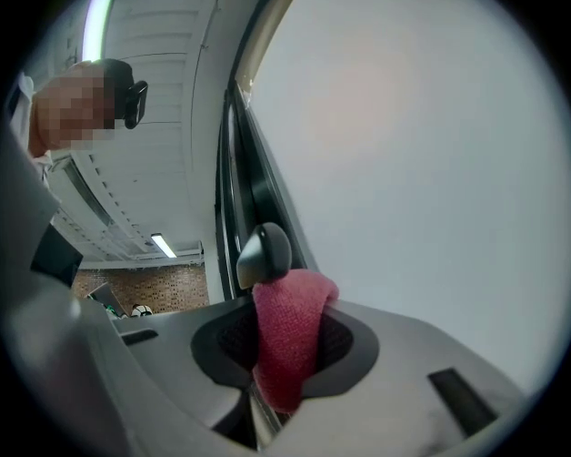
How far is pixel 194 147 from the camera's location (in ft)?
3.907

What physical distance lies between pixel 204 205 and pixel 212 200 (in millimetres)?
178

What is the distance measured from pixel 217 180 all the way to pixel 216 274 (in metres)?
1.676

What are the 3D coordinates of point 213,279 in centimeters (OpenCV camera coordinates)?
(-132.6, 93.6, 230.1)

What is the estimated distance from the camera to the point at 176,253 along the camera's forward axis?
2.859 metres

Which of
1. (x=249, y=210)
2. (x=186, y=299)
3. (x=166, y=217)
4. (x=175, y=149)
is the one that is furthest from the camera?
(x=186, y=299)

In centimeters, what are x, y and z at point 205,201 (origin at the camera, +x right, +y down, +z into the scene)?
(-124.8, -40.8, 193.8)

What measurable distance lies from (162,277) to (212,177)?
3.111 meters

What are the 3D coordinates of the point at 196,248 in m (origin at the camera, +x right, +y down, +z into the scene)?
(-2.294, 0.522, 3.212)

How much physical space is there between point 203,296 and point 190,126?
3.563m

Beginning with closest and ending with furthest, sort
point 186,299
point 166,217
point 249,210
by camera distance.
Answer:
point 249,210, point 166,217, point 186,299

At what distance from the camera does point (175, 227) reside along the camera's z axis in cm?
229.4

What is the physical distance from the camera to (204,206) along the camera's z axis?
2.019 meters

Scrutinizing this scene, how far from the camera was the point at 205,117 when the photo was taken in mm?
976

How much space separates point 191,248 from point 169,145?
8.949 feet

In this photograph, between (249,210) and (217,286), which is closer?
(249,210)

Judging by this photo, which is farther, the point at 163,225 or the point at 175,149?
the point at 163,225

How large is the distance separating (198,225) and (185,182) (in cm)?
102.2

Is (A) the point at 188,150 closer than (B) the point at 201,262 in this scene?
Yes

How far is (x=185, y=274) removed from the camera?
3.062 meters

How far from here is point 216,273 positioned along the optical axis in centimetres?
234.5

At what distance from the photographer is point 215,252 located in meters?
2.528

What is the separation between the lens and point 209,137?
1159mm
